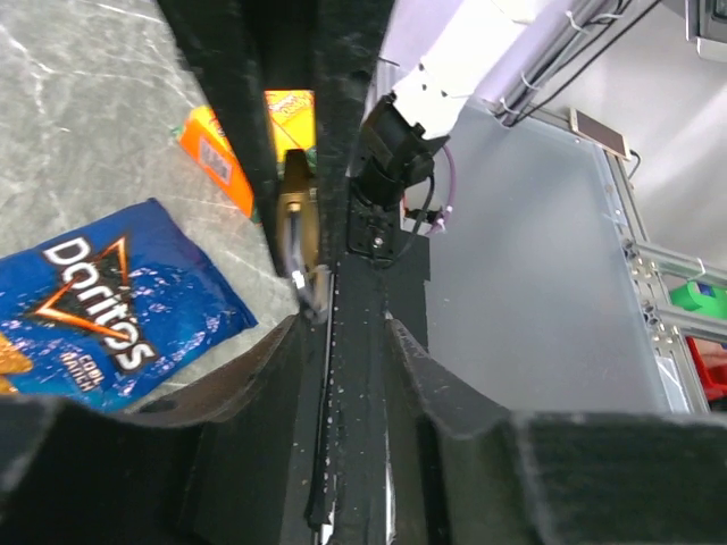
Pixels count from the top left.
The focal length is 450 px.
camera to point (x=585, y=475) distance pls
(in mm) about 32 mm
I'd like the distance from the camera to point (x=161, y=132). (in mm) about 522 mm
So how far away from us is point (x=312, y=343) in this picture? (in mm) about 473 mm
